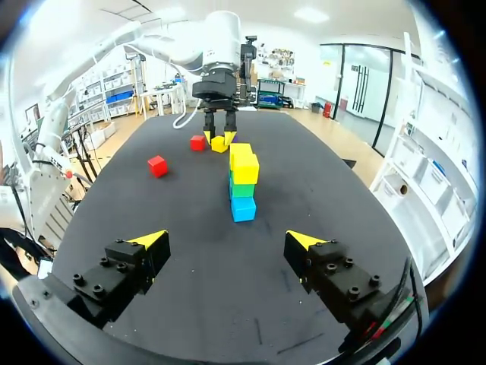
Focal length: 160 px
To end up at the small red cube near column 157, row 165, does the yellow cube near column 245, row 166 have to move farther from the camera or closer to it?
Farther

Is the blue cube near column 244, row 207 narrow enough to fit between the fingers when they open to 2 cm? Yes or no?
No

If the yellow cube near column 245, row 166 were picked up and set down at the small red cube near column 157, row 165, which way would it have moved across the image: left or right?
Left

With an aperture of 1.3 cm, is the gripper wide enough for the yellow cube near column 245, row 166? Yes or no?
No

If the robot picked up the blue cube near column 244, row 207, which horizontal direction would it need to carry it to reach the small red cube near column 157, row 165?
Left

